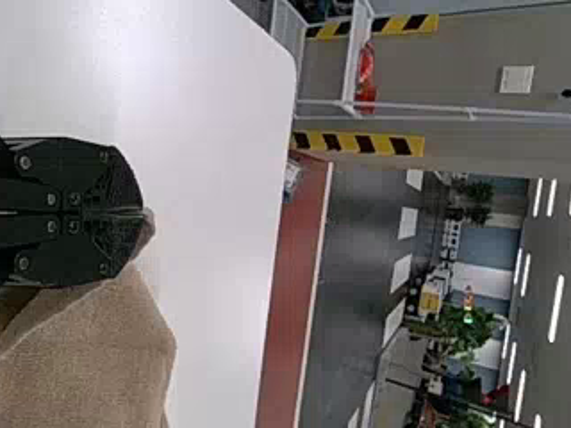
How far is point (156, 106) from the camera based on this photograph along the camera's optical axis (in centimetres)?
35.5

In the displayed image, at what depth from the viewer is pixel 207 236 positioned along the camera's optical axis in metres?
0.452

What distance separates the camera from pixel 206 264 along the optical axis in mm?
457

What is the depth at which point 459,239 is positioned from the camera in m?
13.132

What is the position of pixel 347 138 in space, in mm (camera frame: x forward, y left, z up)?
(2157, -338, 421)

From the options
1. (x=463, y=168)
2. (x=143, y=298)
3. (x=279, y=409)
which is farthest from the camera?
(x=279, y=409)

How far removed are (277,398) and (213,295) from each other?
105.11 inches

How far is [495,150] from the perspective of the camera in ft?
6.067

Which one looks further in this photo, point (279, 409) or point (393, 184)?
point (393, 184)

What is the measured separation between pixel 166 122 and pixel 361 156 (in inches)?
83.72

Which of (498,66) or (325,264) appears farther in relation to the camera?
(325,264)

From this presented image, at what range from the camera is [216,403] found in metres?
0.518

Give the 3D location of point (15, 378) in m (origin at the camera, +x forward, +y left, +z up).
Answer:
(0.248, 0.180, -0.110)

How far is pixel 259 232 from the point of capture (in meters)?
0.562

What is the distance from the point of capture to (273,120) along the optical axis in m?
0.554

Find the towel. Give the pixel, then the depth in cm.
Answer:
(81, 355), 27.6 cm

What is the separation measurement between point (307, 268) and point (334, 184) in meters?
0.792

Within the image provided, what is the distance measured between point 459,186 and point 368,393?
30.364 feet
